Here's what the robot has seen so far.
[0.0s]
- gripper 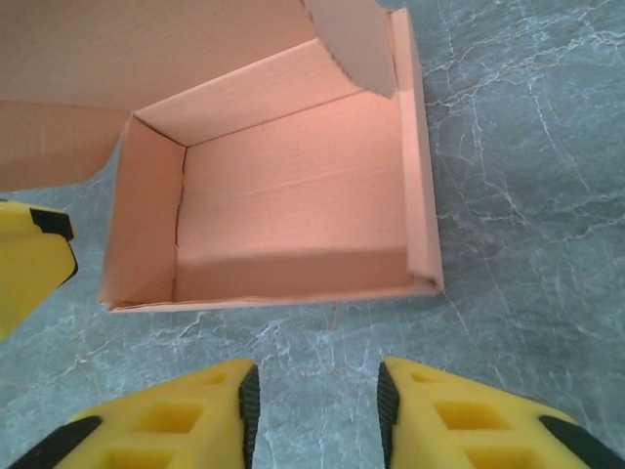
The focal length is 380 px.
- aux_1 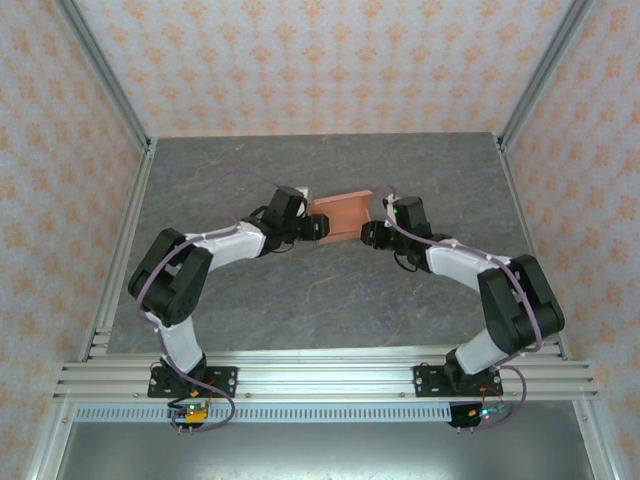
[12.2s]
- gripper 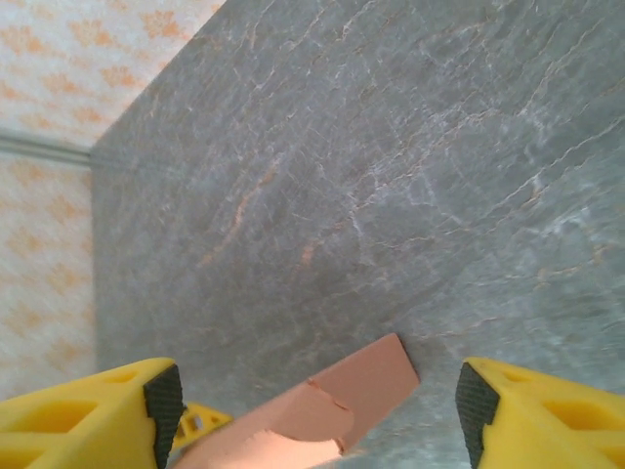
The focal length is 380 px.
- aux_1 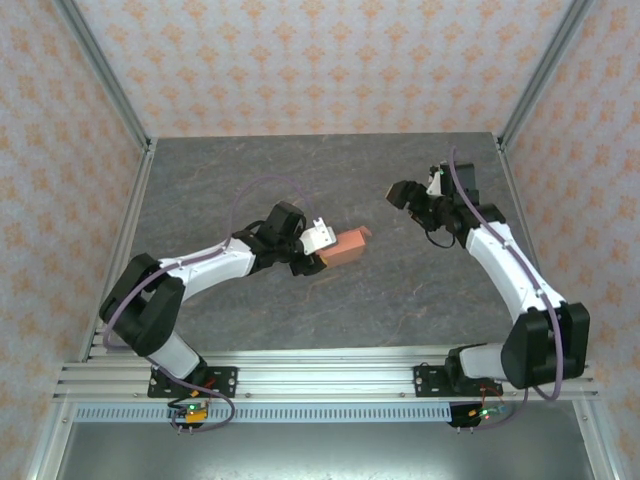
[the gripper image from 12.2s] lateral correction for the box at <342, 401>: Right
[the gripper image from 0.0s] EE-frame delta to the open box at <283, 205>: 1.6 centimeters to the left, 0.2 centimeters up, 10.5 centimeters forward
